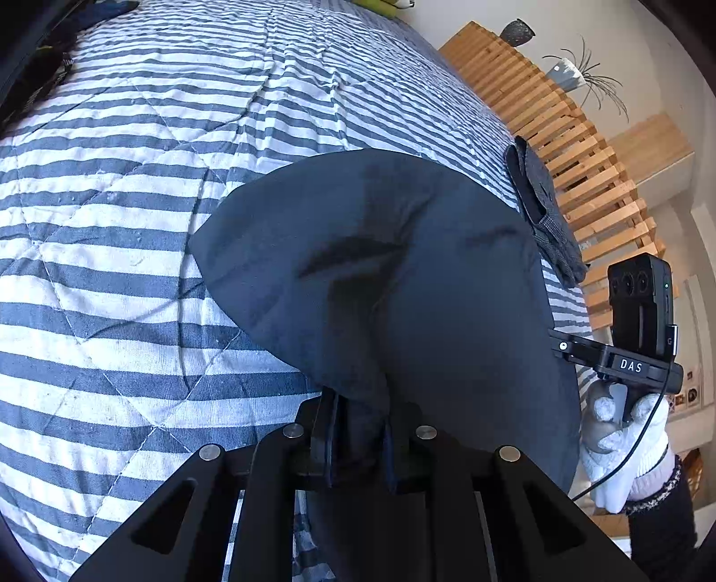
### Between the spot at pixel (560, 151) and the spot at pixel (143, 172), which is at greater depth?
the spot at pixel (560, 151)

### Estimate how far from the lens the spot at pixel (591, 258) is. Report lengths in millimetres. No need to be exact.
477mm

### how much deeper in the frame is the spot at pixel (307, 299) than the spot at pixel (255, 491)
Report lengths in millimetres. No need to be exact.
54mm

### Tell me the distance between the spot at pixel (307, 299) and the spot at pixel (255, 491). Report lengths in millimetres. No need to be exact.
71mm

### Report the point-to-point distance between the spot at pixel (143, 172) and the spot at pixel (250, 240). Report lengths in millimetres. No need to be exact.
78mm

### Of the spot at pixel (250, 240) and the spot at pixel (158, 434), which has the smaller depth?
the spot at pixel (158, 434)

